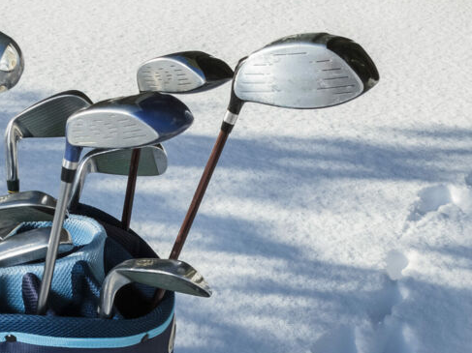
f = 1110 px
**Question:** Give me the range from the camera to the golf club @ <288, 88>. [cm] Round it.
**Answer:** It's roughly 97cm from the lens.

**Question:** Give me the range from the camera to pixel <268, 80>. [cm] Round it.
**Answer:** It's roughly 97cm from the lens.

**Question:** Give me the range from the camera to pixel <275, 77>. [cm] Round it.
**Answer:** It's roughly 97cm from the lens.

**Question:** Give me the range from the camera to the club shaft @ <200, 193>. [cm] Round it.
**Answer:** It's roughly 106cm from the lens.

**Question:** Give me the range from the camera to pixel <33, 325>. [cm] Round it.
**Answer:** It's roughly 98cm from the lens.

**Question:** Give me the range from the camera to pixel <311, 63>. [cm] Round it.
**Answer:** It's roughly 95cm from the lens.

